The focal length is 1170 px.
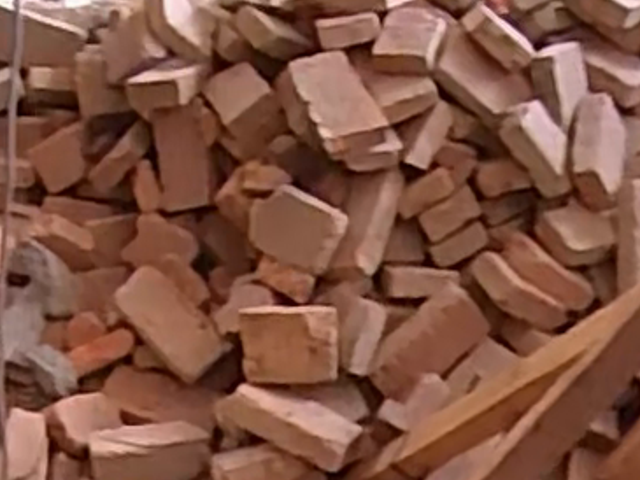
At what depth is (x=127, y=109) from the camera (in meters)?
1.920

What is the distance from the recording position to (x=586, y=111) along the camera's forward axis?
1.790 m

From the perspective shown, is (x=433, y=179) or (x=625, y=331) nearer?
(x=625, y=331)

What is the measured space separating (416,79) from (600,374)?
80.9 cm

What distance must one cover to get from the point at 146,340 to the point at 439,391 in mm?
449

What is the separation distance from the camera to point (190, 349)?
68.45 inches

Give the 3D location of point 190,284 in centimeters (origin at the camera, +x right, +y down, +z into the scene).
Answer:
(-20.2, 6.8, 180.5)

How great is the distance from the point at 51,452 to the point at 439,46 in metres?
0.820

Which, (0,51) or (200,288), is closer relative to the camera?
(200,288)

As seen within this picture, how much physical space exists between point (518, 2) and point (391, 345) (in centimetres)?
62.5

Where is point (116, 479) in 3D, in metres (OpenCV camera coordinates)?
(-0.282, 0.329, 1.618)

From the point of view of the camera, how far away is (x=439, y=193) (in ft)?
5.863

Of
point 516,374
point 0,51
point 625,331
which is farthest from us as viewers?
point 0,51

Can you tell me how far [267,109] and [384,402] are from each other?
482 mm

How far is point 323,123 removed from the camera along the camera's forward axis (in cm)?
172.1

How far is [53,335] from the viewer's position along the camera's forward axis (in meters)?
1.784

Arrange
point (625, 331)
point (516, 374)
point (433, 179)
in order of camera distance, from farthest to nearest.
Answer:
point (433, 179) → point (516, 374) → point (625, 331)

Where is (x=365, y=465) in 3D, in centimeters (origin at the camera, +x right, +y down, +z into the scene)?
(6.1, 30.7, 162.4)

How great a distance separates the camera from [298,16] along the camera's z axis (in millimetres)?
1869

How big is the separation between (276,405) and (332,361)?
104 millimetres

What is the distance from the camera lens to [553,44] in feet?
6.097

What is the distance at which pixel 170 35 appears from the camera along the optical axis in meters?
1.861
